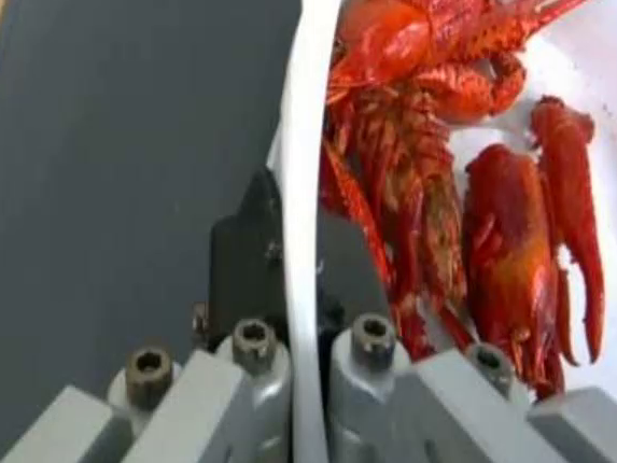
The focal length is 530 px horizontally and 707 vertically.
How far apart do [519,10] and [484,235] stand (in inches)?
2.65

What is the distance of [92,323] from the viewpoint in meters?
0.138

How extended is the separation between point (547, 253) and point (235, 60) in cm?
11.0

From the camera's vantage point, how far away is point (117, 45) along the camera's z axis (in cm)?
16.2

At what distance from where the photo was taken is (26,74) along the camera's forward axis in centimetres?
14.5

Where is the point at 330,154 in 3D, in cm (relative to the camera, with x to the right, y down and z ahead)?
(0.6, -1.8, 16.6)

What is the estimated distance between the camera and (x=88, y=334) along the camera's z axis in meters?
0.137

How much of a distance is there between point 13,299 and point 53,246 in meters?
0.015

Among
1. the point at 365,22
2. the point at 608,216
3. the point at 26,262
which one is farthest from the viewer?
the point at 608,216

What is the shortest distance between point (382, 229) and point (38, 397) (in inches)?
4.11

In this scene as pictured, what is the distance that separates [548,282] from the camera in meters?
0.170

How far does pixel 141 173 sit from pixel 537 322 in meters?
0.123

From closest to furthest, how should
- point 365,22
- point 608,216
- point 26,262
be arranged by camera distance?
point 26,262 → point 365,22 → point 608,216

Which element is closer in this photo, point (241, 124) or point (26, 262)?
point (26, 262)

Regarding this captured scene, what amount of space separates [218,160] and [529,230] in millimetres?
98

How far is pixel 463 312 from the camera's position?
0.568 ft

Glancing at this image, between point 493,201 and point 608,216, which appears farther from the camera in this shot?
point 608,216

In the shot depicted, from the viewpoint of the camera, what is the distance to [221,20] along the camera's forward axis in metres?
0.183

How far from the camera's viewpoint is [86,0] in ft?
0.527

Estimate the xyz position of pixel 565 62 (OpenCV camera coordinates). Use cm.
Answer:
(10.0, -5.0, 22.0)

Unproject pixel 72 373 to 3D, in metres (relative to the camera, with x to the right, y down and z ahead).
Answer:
(-0.063, 0.028, 0.132)

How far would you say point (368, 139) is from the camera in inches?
6.62
